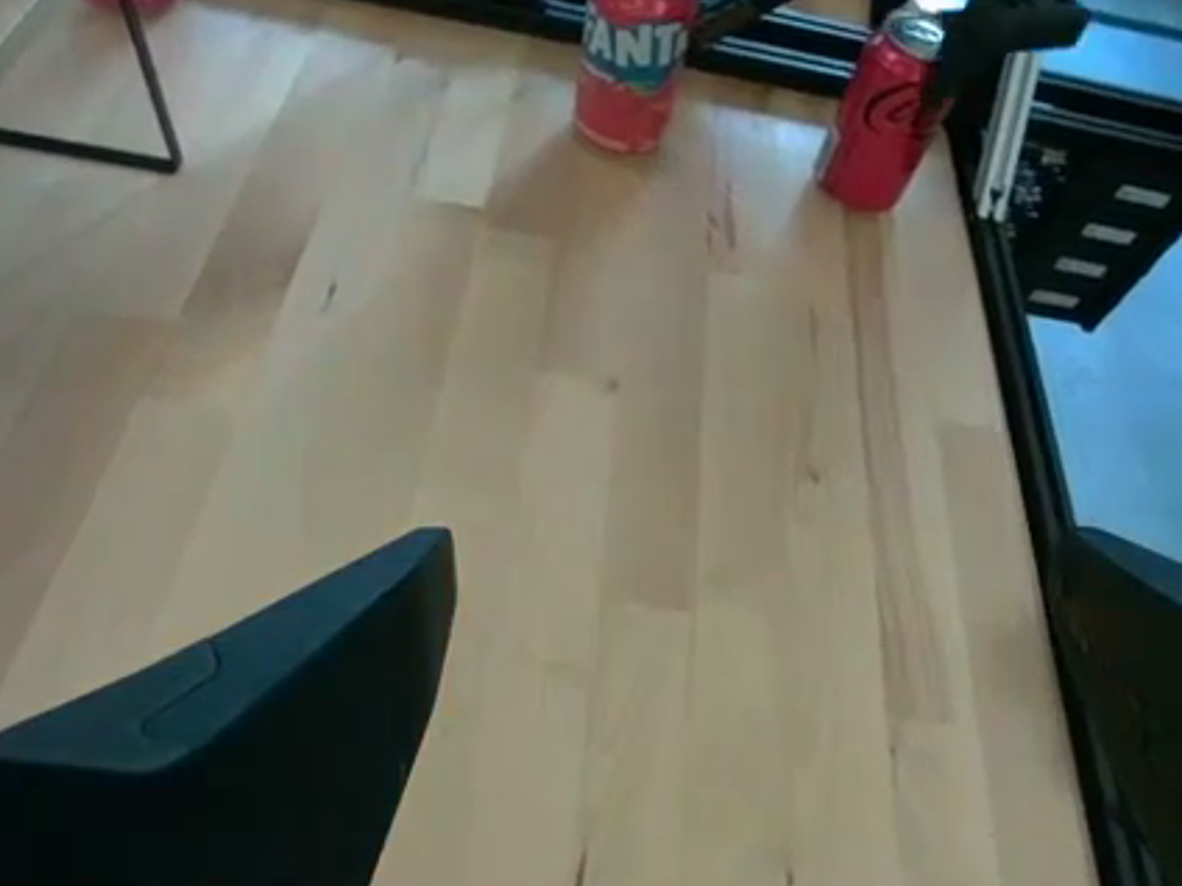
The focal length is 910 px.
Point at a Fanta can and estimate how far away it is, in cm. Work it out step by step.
Location: (634, 51)
Edges: (581, 38), (683, 53)
Apparent size = √((683 − 581)² + (53 − 38)²) = 103 px
Physical size ≈ 6.3 cm
Depth = focal length × physical size / apparent size = 910 × 6.3 / 103 = 55.7 cm
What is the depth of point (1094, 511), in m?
1.526
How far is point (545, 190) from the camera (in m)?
0.576
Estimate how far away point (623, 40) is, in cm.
53.2
